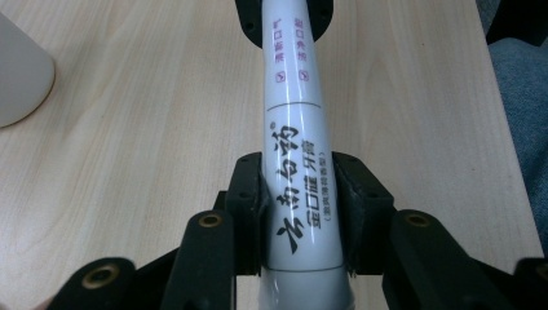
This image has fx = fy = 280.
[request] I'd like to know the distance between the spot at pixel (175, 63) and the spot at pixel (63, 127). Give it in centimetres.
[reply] 8.4cm.
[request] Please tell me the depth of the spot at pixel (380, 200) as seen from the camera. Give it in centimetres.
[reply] 7.0cm.
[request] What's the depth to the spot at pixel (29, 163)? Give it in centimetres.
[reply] 17.6cm.
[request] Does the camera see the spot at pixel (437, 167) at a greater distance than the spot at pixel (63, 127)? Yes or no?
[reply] No.
